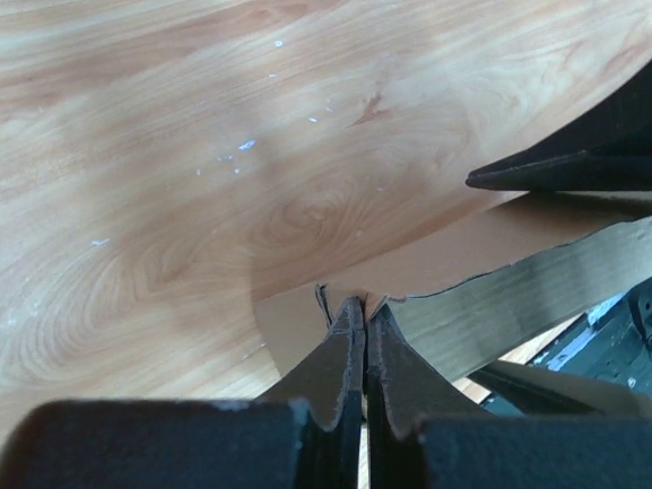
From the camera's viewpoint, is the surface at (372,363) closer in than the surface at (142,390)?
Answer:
yes
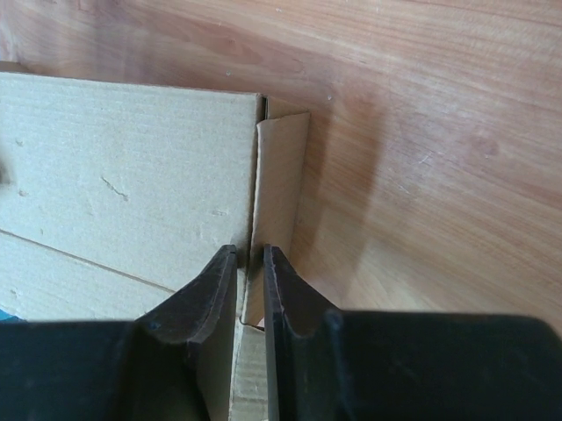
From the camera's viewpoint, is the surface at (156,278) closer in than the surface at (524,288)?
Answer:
no
